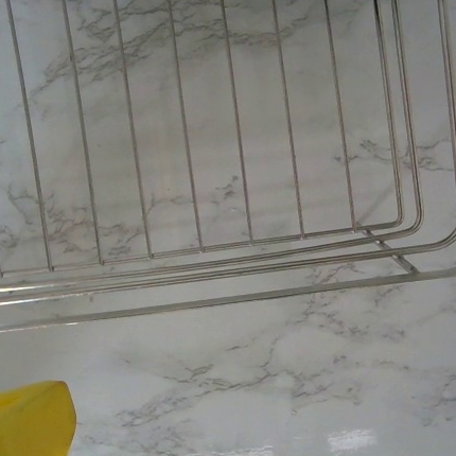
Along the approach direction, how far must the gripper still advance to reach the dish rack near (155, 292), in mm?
Close to 162 millimetres.
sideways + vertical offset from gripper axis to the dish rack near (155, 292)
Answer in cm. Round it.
The gripper should go 8 centimetres left and 7 centimetres down.
